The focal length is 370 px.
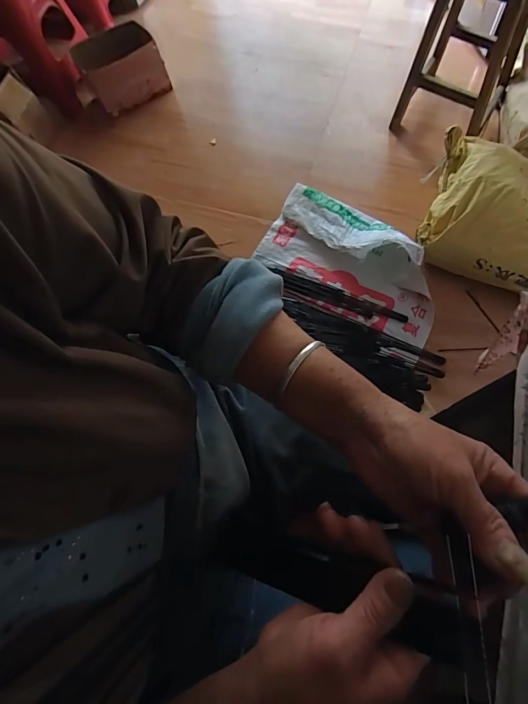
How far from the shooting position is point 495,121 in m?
1.47

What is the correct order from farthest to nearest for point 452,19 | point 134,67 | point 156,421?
1. point 134,67
2. point 452,19
3. point 156,421

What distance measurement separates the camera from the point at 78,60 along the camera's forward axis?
157.4cm

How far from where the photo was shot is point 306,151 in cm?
144.3

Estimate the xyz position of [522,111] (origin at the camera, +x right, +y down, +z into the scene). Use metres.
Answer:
(0.943, -0.868, 1.222)

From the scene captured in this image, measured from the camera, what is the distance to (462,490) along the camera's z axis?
197 millimetres

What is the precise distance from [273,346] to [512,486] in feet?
0.57

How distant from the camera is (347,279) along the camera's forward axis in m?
1.24

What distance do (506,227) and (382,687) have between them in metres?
1.16

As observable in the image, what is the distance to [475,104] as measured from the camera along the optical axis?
1.26 meters

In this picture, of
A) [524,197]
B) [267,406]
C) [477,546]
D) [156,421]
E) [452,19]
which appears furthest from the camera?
[452,19]

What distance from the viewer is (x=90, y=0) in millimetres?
1908

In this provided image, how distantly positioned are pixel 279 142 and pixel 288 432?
1.40m

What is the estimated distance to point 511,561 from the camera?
6.98 inches

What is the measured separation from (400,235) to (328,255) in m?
0.25

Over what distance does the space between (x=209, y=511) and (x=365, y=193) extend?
4.409ft

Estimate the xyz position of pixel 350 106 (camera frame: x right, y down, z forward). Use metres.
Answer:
(0.377, -1.026, 1.514)

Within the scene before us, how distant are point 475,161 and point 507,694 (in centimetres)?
125.2

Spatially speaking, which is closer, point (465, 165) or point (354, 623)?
point (354, 623)

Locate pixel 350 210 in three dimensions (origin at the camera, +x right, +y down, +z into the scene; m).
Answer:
(0.321, -0.499, 1.285)

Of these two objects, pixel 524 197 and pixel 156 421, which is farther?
pixel 524 197

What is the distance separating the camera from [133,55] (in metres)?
1.56

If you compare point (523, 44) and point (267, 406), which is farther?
point (523, 44)
